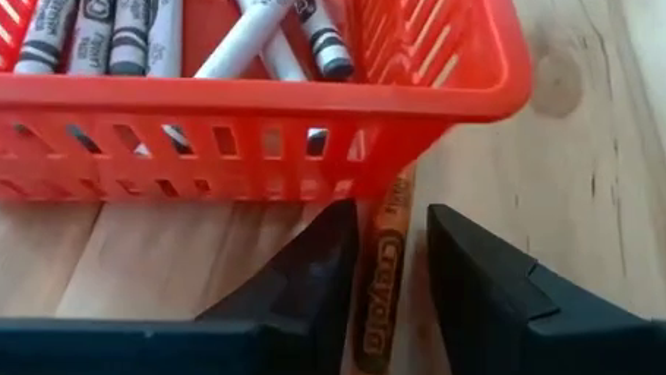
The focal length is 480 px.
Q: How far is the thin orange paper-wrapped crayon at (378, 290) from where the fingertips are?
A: 1.9 cm.
